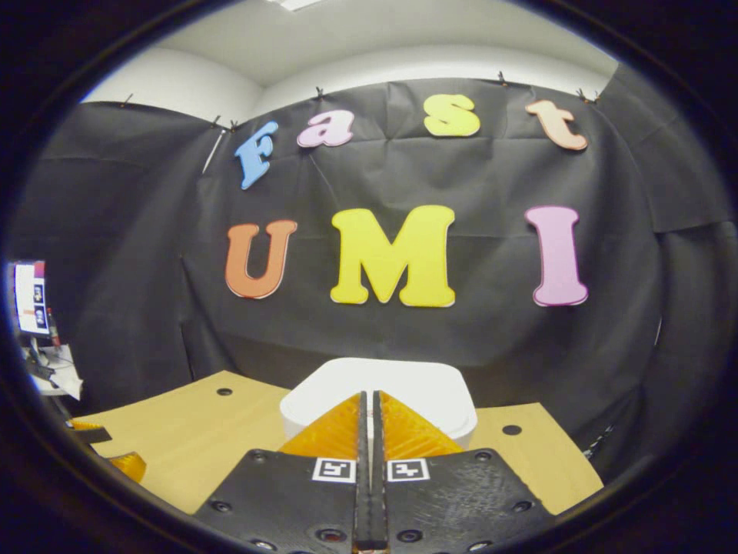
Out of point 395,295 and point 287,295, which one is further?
point 287,295

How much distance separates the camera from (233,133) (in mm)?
951

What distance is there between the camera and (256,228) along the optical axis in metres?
0.805

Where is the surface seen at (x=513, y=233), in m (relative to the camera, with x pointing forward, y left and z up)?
(0.558, -0.379, 0.133)

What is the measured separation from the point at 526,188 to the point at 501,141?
0.657 ft

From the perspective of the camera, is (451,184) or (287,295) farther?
(287,295)

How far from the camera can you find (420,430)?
93 millimetres

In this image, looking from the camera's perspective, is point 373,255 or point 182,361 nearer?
point 373,255

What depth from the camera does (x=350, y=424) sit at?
0.102m

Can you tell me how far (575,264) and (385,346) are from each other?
22.77 inches

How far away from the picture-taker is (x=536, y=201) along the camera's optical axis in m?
0.531

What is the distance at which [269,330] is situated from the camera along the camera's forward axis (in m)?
0.745

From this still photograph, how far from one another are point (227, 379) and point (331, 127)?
3.751ft

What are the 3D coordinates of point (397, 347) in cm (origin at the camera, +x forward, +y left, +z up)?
(63.9, -7.6, -21.6)

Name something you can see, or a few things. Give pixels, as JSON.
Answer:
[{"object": "closed bin lid", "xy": [417, 385]}]

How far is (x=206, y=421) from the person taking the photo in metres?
0.449

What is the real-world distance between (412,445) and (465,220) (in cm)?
63.4

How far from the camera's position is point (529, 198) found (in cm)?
54.3
